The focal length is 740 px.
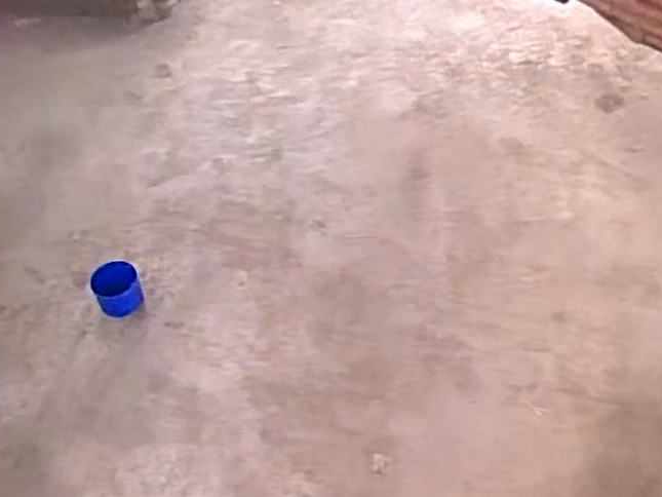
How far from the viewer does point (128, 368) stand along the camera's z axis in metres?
0.955

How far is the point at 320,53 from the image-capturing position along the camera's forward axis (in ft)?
4.888

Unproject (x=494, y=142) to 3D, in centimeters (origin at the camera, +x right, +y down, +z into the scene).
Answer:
(27.6, -18.0, 128.1)

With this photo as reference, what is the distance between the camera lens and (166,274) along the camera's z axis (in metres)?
1.061

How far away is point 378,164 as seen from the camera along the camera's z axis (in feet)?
4.021

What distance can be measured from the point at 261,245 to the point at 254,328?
145 mm

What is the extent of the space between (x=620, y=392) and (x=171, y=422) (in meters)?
0.550

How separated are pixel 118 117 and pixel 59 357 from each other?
54.5cm

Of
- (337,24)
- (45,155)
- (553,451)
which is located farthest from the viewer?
(337,24)

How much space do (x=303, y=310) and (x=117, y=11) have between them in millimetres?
892

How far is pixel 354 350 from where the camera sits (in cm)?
97.9

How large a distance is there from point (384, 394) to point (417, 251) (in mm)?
239

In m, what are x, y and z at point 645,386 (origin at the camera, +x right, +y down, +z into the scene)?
(0.383, 0.169, 0.932)

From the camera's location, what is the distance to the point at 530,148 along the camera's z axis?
1276 mm

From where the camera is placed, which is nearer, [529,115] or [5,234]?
[5,234]

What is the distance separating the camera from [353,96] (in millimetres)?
1349

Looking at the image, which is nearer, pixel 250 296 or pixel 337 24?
pixel 250 296

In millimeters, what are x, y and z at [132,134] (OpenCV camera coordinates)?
(-346, -200, 1279)

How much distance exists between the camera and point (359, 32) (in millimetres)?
1566

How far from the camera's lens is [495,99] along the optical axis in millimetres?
1367

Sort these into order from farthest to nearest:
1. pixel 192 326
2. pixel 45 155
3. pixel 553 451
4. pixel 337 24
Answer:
1. pixel 337 24
2. pixel 45 155
3. pixel 192 326
4. pixel 553 451

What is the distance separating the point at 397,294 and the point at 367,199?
20.1 cm

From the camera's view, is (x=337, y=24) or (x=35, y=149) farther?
(x=337, y=24)
